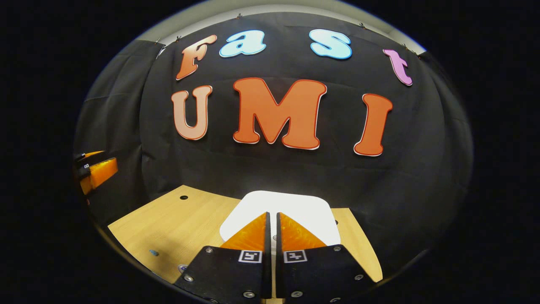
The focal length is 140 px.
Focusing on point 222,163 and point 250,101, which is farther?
point 222,163

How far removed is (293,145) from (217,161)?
0.369 metres

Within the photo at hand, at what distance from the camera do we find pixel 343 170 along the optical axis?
50.7 cm

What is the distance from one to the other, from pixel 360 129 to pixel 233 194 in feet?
2.332

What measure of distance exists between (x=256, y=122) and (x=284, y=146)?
0.152m

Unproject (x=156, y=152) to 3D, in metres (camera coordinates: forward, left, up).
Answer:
(0.597, 0.699, 0.023)

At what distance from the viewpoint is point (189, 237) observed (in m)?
0.363

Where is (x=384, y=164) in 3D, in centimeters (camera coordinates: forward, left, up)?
(44.2, -51.1, -4.5)

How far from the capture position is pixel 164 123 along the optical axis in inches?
23.08

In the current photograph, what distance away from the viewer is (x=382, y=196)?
0.499 meters

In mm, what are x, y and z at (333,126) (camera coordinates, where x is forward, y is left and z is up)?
(445, -229, 120)

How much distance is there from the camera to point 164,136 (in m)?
0.609

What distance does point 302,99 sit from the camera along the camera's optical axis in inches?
16.79

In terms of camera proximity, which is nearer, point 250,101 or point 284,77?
point 284,77

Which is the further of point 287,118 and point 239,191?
point 239,191

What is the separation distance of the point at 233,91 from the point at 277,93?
17.7cm

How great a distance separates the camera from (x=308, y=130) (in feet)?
1.541

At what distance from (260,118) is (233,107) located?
12.4 centimetres

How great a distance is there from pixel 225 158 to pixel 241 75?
42.1 cm

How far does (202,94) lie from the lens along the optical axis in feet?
1.590

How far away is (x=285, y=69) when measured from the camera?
15.39 inches
